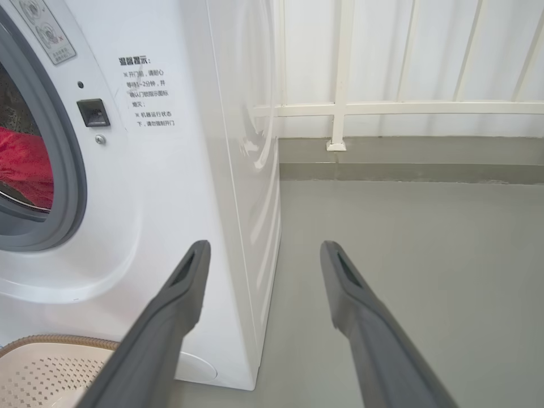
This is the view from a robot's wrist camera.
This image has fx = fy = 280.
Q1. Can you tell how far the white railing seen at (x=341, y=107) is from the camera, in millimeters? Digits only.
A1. 950

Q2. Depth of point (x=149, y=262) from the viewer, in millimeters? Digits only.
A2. 275

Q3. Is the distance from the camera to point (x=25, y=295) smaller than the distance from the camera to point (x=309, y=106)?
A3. yes

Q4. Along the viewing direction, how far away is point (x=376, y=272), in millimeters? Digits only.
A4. 637

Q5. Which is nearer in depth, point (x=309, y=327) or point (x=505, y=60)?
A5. point (x=309, y=327)

